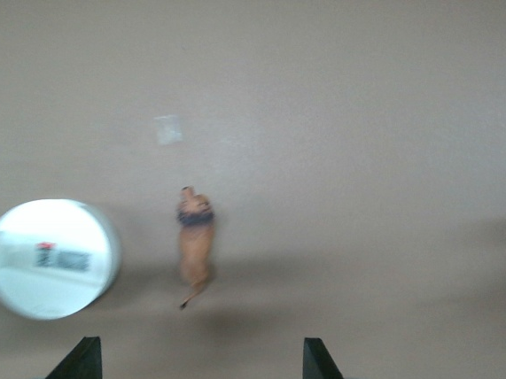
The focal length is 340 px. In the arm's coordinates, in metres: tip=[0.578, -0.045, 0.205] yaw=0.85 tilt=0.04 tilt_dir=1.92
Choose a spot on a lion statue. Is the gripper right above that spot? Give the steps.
Lion statue: pixel (195, 243)
Spot straight below the gripper: (212, 263)
Error right in the picture ≈ -0.014 m
Error up in the picture ≈ 0.029 m
Picture right, in the arm's axes = (cos(yaw), sin(yaw)) = (cos(0.85), sin(0.85)) = (0.660, 0.751)
Picture up, in the arm's axes = (-sin(yaw), cos(yaw)) = (-0.751, 0.660)
Move = error right · picture right + error up · picture up = -0.014 · (0.660, 0.751) + 0.029 · (-0.751, 0.660) = (-0.031, 0.009) m
Goal = tip + move = (0.578, -0.045) + (-0.031, 0.009) = (0.547, -0.036) m
Distance to move = √((-0.031)² + 0.009²) = 0.032 m
Lined up (within 0.02 m)? 0.032 ≥ 0.02, so no
